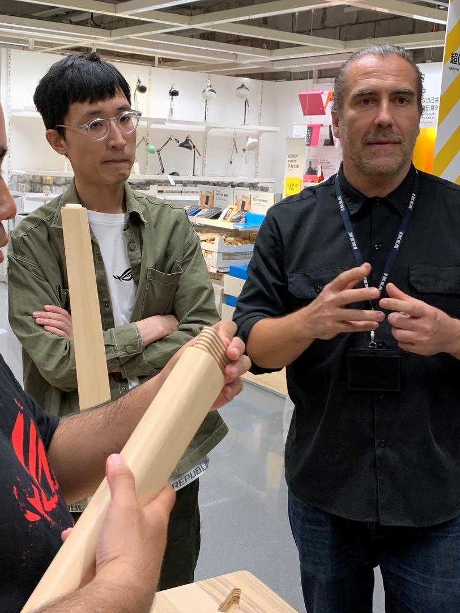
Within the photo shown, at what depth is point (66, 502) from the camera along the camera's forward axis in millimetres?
1173

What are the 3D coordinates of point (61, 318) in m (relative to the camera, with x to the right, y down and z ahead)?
(-0.42, 0.03, 1.76)

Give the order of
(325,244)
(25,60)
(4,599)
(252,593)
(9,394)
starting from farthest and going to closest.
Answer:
(25,60)
(325,244)
(252,593)
(9,394)
(4,599)

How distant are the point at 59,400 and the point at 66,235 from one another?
2.19 ft

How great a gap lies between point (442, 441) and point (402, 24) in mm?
9051

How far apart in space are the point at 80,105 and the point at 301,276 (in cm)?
69

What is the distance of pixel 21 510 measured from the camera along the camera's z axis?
79 centimetres

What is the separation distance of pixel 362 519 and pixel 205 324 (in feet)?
2.12

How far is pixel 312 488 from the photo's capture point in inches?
66.6

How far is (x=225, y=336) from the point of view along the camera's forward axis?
1.01 m

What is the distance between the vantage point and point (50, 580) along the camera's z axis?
2.27 ft

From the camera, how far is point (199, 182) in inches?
467

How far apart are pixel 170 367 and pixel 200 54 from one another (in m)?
9.50

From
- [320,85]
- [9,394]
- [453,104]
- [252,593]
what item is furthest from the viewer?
[320,85]

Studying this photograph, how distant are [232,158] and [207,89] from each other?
1.99 metres

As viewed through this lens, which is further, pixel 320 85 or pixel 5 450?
pixel 320 85

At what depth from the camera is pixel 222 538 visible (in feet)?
11.6

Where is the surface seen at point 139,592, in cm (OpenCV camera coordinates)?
(-9, 28, 70)

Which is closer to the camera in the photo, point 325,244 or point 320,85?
point 325,244

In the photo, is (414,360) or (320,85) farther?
(320,85)

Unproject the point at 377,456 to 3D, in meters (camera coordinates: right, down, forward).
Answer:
(0.33, 0.34, 1.62)

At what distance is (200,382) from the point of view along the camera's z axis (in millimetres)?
910

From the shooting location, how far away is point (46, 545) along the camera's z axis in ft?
2.70
